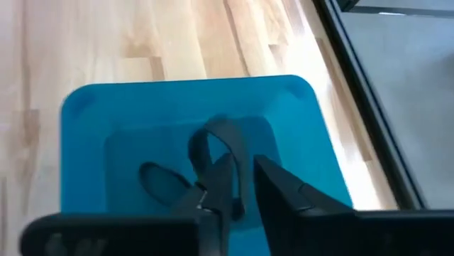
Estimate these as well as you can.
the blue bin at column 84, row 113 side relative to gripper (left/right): left
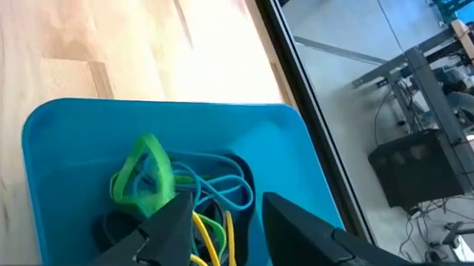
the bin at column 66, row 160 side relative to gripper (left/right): left
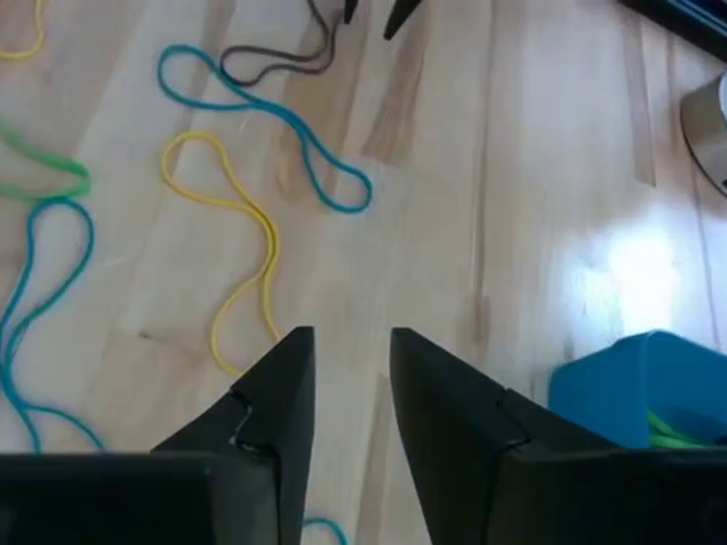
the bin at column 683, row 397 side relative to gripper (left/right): right
